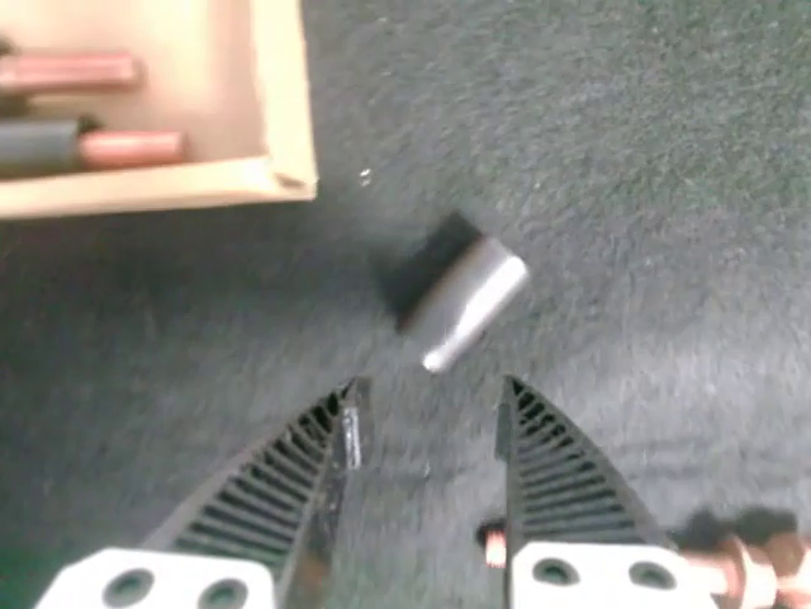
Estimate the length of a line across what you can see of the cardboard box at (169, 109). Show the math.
True span ≈ 7.9 cm
Opposite edges: (36, 109), (308, 109)
Span in the image = 308 − 36 = 272 px
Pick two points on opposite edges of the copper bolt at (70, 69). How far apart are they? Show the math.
True span ≈ 1.0 cm
Opposite edges: (70, 54), (71, 93)
Span in the image = √((71 − 70)² + (93 − 54)²) = 39 px
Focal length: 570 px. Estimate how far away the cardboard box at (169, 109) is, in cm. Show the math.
Depth = focal length × true span / span in the image = 570 × 7.9 / 272 = 16.6 cm
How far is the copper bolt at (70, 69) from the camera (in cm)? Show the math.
Depth = focal length × true span / span in the image = 570 × 1.0 / 39 = 14.6 cm
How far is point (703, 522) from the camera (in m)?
0.168
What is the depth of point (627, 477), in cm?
16.8
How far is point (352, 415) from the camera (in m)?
0.116
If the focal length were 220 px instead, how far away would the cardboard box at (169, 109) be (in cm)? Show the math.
Depth = focal length × true span / span in the image = 220 × 7.9 / 272 = 6.4 cm
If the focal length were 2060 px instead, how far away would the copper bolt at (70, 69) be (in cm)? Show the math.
Depth = focal length × true span / span in the image = 2060 × 1.0 / 39 = 52.8 cm
